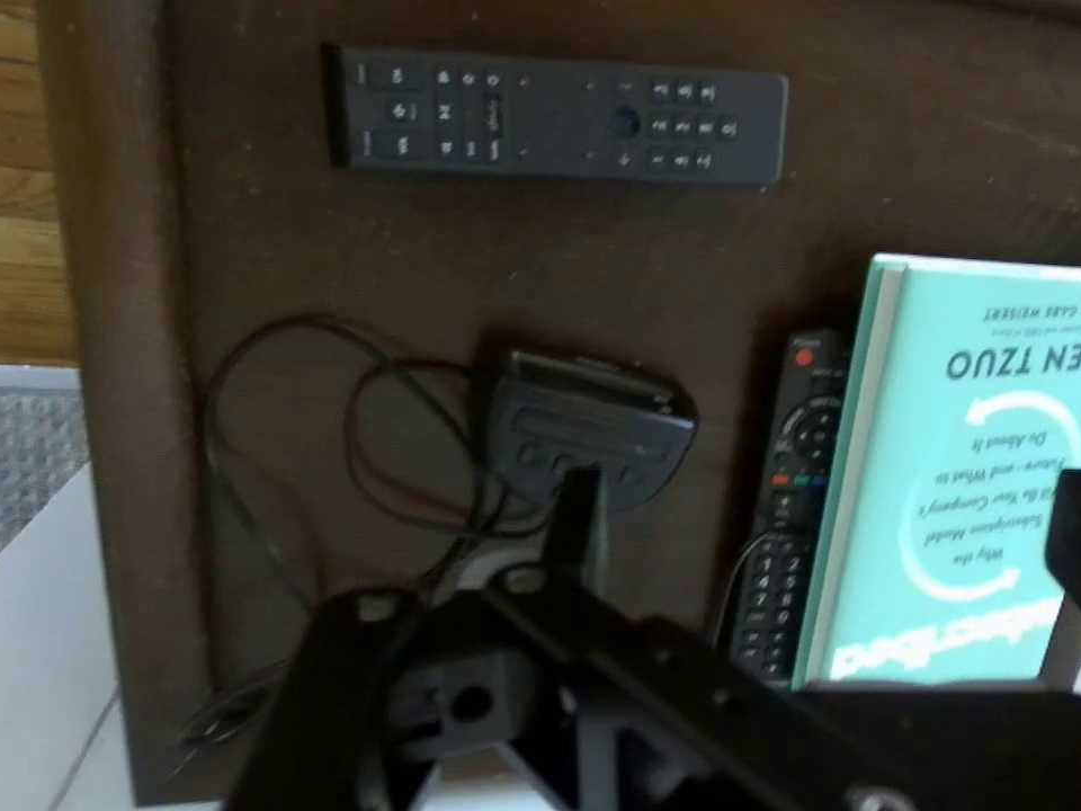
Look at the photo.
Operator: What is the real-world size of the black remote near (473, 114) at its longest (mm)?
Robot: 175 millimeters
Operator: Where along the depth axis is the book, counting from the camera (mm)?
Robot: 383 millimeters
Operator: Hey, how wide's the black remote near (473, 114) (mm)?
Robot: 43 millimeters
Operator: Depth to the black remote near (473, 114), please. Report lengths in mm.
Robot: 315 millimeters
